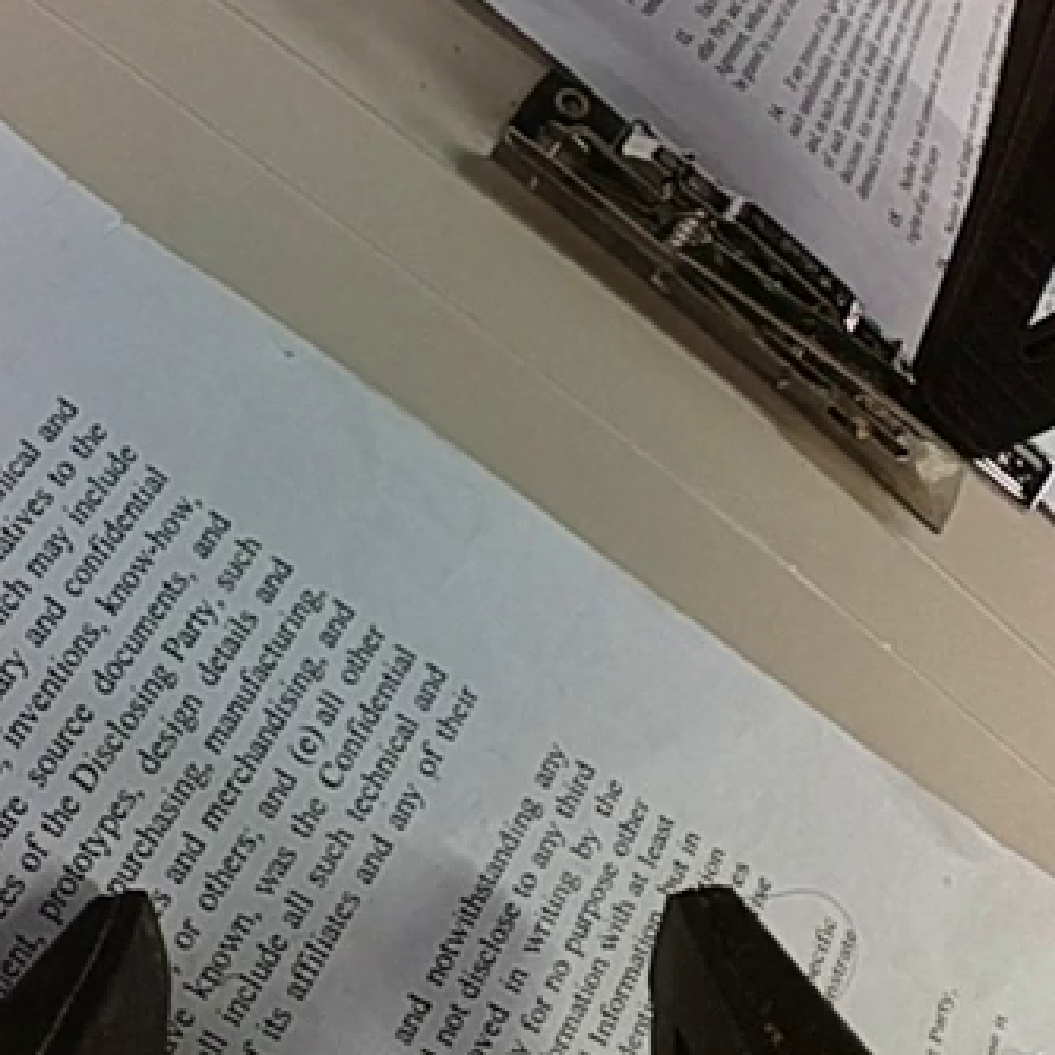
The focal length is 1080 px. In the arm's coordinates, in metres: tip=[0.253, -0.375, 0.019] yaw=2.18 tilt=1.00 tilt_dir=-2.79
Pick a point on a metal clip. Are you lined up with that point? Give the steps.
Metal clip: pixel (728, 266)
Spot straight below the gripper: (353, 953)
Gap right in the image ≈ 0.055 m
Gap up in the image ≈ 0.098 m
Image right, in the arm's axes = (cos(yaw), sin(yaw)) = (cos(2.18), sin(2.18)) = (-0.572, 0.820)
Image up, in the arm's axes = (-sin(yaw), cos(yaw)) = (-0.820, -0.572)
Move = gap right × image right + gap up × image up = 0.055 × (-0.572, 0.820) + 0.098 × (-0.820, -0.572) = (-0.112, -0.011) m
Goal = tip + move = (0.253, -0.375) + (-0.112, -0.011) = (0.141, -0.386) m
Distance to move = √((-0.112)² + (-0.011)²) = 0.113 m
Lined up (within 0.02 m)? 0.113 ≥ 0.02, so no
